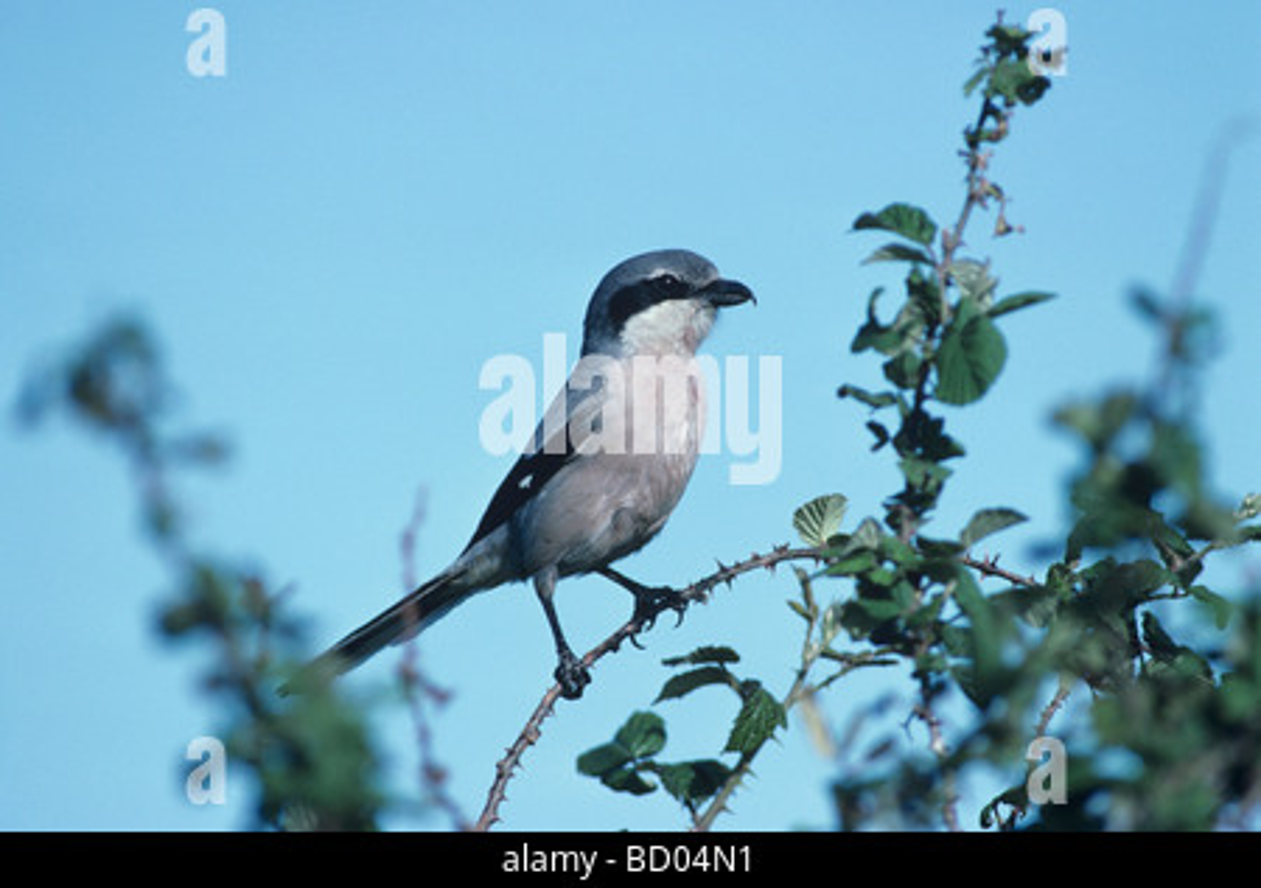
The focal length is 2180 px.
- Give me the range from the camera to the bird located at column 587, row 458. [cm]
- 82.7 centimetres
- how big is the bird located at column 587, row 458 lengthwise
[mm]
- 230 millimetres
